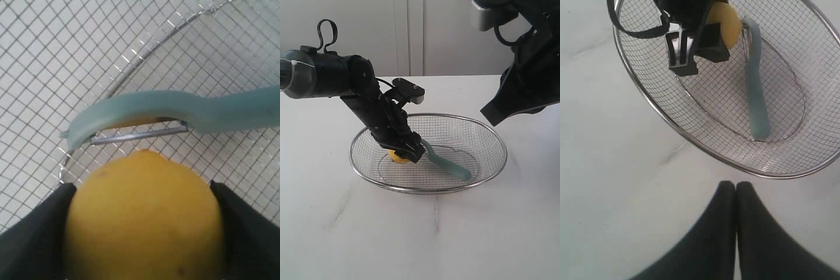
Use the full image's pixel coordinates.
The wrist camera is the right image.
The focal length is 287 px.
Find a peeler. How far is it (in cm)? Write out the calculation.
Pixel: (755, 87)
Edge pixels: (748, 18), (761, 140)
Apparent span = sqrt((761 - 748)^2 + (140 - 18)^2) = 123 px
Actual span ≈ 15.9 cm
Depth = focal length * actual span / apparent span = 287 * 15.9 / 123 = 37.1 cm
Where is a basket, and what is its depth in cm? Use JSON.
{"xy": [838, 58], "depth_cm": 34.1}
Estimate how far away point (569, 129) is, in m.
0.35
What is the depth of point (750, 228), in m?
0.08
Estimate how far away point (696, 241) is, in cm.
7.7
